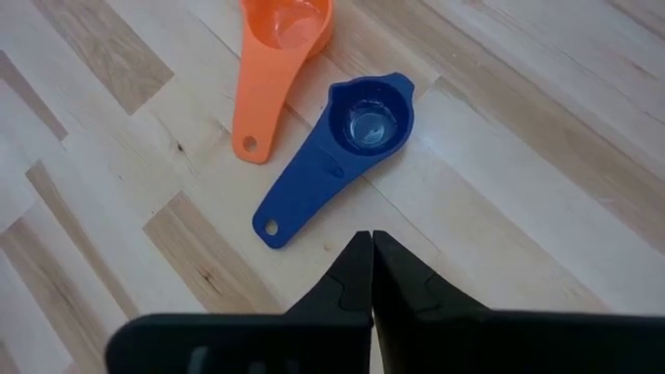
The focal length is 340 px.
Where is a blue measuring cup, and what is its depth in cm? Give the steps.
Position in the image: (361, 131)
Endpoints: (259, 206), (409, 80)
Apparent span = √((409 − 259)² + (206 − 80)²) = 196 px
Physical span ≈ 12.2 cm
Depth = focal length × physical span ÷ apparent span = 340 × 12.2 ÷ 196 = 21.2 cm
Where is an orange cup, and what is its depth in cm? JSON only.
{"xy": [287, 27], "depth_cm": 22.3}
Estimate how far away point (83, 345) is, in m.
0.221
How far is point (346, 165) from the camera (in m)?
0.202
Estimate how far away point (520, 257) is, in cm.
20.0
